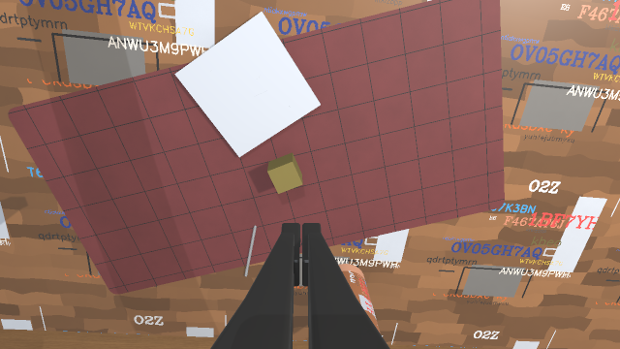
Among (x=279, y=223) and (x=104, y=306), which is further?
(x=104, y=306)

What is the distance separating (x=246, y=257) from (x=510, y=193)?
344 millimetres

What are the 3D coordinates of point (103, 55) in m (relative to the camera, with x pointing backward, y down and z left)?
(-0.366, -0.121, 0.211)

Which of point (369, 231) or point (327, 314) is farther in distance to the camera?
point (369, 231)

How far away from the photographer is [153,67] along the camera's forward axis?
373 millimetres

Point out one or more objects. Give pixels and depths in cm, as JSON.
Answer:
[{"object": "cube", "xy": [285, 173], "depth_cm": 39.3}, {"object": "tile", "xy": [249, 85], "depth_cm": 37.8}]

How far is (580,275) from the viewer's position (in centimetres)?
50.8

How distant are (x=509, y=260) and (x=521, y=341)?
162mm

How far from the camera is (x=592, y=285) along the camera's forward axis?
0.515 meters

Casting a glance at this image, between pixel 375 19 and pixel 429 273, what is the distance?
13.18 inches

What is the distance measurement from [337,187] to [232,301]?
0.220m

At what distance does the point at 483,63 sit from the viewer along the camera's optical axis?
15.20 inches

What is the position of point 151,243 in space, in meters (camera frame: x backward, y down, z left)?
(-0.454, 0.087, 0.200)

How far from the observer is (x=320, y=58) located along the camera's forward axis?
37.6 cm

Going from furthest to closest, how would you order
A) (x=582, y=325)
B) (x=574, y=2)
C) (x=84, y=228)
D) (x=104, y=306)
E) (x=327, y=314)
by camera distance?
(x=582, y=325)
(x=104, y=306)
(x=84, y=228)
(x=574, y=2)
(x=327, y=314)

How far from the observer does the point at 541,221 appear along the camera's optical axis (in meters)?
0.469

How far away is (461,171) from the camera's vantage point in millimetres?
434

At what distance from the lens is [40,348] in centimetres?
133.2
